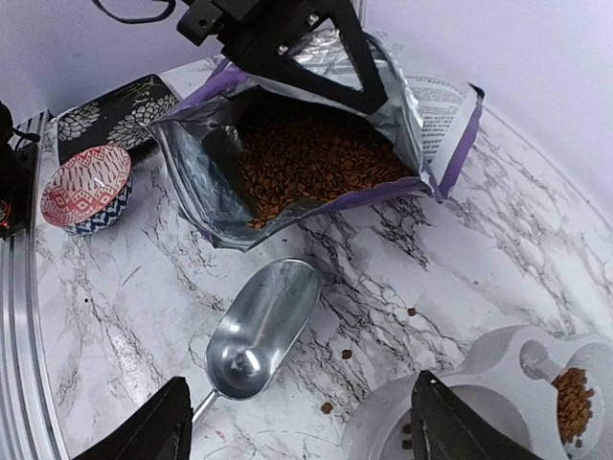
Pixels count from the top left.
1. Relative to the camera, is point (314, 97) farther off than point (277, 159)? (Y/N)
N.
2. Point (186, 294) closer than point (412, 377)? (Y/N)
N.
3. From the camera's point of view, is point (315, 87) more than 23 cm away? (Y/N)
N.
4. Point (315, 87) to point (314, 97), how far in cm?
Roughly 1 cm.
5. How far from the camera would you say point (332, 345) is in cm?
Roughly 27 cm.
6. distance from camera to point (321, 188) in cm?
Roughly 24 cm.
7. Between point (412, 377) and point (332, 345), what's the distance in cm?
Roughly 7 cm.
